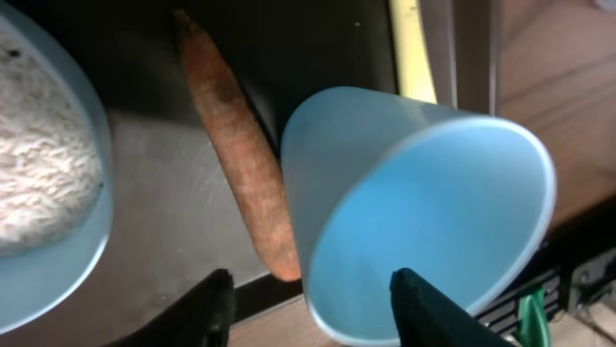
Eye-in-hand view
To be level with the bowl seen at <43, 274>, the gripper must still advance 0.013 m.
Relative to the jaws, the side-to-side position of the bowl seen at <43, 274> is 0.095 m left.
